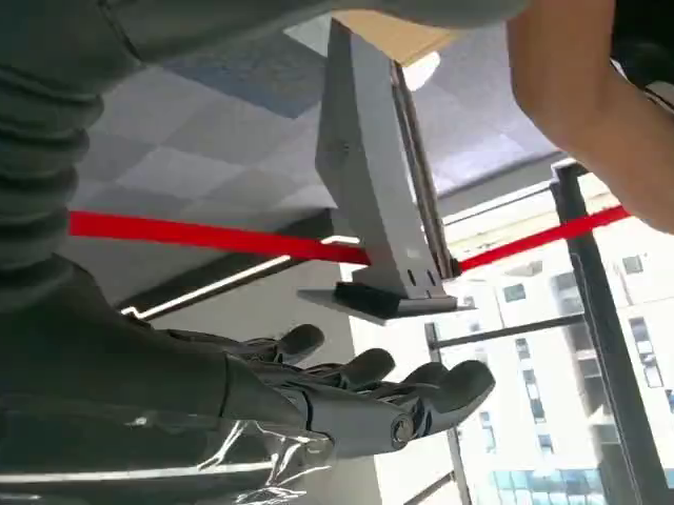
- Q: distance between the spot at column 354, row 159 and the spot at column 103, row 128?
A: 38 centimetres B: 119 centimetres C: 212 centimetres D: 67 centimetres
- B
- In this image, is the spot at column 136, row 85 over 270 centimetres away from the camera?
A: No B: Yes
- A
- does the spot at column 597, row 199 sit further than 700 centimetres away from the lens
A: Yes B: No
- B
- Give me the range from the camera to the spot at column 342, row 112.
A: 142 centimetres B: 225 centimetres C: 357 centimetres
- A
